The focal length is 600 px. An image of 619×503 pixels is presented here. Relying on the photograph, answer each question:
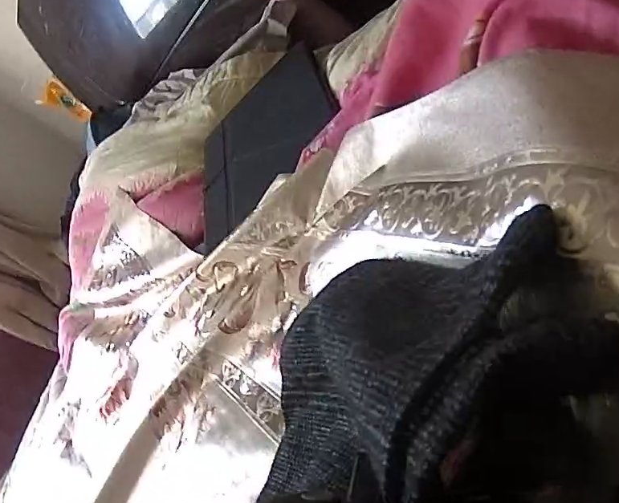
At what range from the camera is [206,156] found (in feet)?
2.092

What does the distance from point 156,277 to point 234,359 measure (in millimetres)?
264

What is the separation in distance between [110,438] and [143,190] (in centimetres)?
30.8

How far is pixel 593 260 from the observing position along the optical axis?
0.124 metres

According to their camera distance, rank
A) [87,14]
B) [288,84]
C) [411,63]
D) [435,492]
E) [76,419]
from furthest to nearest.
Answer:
[87,14] > [76,419] > [288,84] > [411,63] > [435,492]

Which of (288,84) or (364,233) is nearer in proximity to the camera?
(364,233)

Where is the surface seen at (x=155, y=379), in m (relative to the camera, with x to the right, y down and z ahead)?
(-0.144, 0.114, 0.531)

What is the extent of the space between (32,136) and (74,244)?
5.140ft

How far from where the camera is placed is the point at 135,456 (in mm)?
435

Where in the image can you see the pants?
[378, 349]

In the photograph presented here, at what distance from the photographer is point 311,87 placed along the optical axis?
52.8 cm

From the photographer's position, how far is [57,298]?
2.149 meters

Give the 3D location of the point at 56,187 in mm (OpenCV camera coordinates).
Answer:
(-1029, -281, 2278)

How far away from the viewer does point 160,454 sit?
0.404 m

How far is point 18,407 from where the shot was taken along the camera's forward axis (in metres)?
2.033

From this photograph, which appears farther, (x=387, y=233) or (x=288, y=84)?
(x=288, y=84)

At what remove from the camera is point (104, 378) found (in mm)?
720

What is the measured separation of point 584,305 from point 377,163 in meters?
0.207
